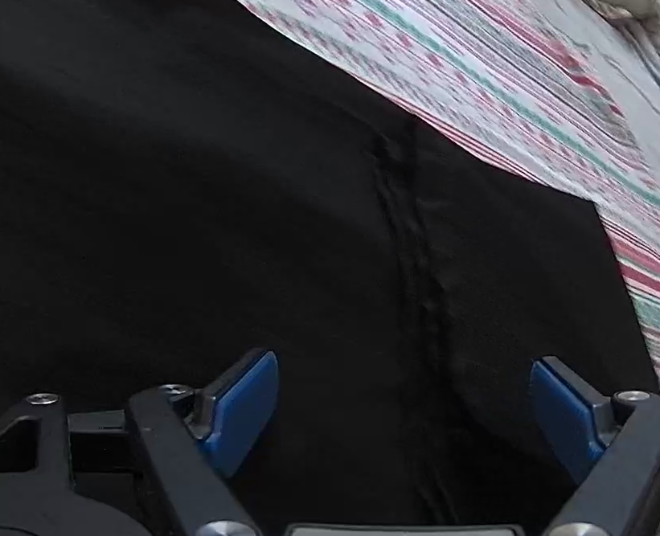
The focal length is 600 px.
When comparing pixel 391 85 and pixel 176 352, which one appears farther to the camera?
pixel 391 85

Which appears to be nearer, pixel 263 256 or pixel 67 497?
pixel 67 497

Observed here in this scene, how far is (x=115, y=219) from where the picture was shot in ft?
0.51

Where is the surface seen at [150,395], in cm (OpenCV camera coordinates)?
(-3.3, 2.4, 10.5)

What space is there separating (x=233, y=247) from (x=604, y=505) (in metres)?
0.14

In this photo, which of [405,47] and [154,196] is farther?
[405,47]

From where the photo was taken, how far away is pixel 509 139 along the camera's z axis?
407 mm

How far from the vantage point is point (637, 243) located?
1.617ft

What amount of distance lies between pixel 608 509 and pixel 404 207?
193 millimetres

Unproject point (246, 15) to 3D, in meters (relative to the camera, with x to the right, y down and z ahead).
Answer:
(-0.040, -0.112, 0.250)

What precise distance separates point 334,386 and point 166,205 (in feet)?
0.24

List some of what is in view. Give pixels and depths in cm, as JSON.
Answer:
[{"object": "black pants", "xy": [116, 127], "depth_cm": 17.2}]

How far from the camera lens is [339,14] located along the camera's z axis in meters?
0.33

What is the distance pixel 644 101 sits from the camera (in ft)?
3.19

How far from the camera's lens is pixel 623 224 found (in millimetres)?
493

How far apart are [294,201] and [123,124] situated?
0.213 ft

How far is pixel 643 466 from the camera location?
0.237 feet

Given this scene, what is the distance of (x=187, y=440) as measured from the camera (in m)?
0.09
